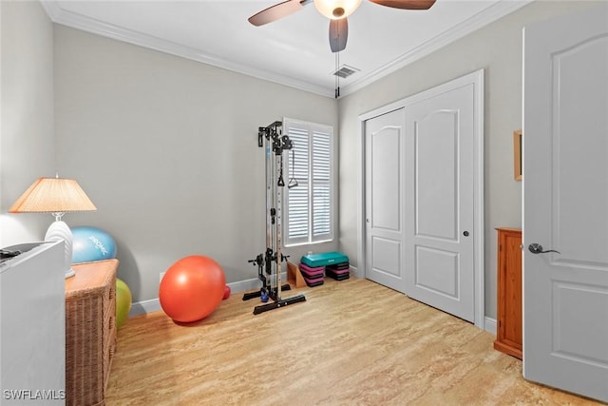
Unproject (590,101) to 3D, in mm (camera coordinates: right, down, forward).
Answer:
(1670, -593, 1509)

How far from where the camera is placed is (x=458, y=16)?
2.37 meters

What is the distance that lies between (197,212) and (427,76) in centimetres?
300

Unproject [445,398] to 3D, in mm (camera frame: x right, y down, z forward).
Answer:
(857, 1189, 1572)

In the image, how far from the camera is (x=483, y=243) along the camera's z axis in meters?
2.39

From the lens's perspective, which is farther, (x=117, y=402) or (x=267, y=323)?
(x=267, y=323)

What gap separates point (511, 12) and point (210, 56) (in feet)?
9.69

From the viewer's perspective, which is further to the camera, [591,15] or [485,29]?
[485,29]

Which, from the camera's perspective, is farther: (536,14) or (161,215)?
(161,215)

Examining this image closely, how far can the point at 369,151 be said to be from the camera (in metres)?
3.66

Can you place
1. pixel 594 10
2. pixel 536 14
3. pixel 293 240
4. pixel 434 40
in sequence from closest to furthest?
pixel 594 10, pixel 536 14, pixel 434 40, pixel 293 240

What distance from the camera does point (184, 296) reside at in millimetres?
2309

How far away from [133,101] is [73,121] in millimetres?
542

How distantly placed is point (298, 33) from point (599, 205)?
8.90 feet

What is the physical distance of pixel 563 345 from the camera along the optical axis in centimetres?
161

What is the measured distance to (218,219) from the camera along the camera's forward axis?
313 cm

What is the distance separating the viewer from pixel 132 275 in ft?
8.70

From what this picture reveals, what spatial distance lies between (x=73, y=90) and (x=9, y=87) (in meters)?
0.94

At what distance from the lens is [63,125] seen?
2355mm

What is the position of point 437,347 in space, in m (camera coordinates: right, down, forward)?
(1.08, 1.17, 2.10)

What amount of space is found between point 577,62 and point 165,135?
337 centimetres

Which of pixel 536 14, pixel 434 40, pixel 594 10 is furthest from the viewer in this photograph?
pixel 434 40

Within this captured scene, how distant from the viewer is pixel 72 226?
237 centimetres
